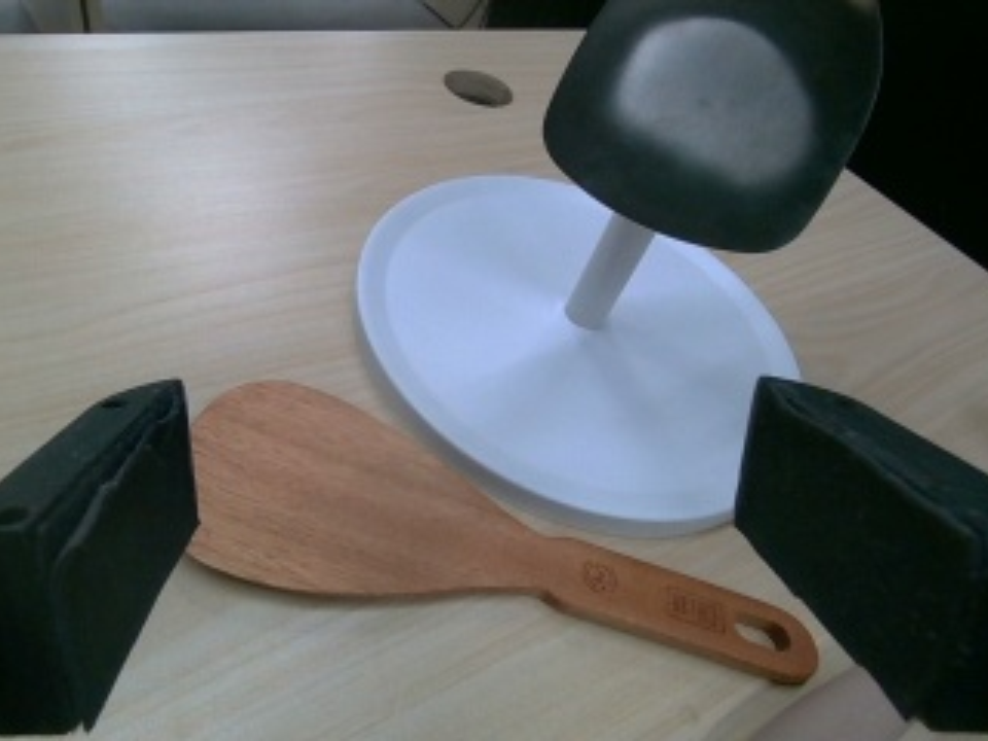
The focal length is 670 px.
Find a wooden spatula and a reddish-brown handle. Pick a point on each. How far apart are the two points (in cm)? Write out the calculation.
Wooden spatula: at (341, 514), depth ≈ 21.6 cm
Reddish-brown handle: at (606, 588), depth ≈ 21.5 cm
Gap in the image plane ≈ 8.9 cm
Depth gap = 21.6 - 21.5 = 0.1 cm
Straight-line distance = √(gap in the image plane² + depth gap²) = √(8.9² + 0.1²) = 8.9 cm
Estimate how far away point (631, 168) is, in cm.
19.6
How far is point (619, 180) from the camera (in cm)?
19.9
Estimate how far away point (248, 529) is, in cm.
20.6
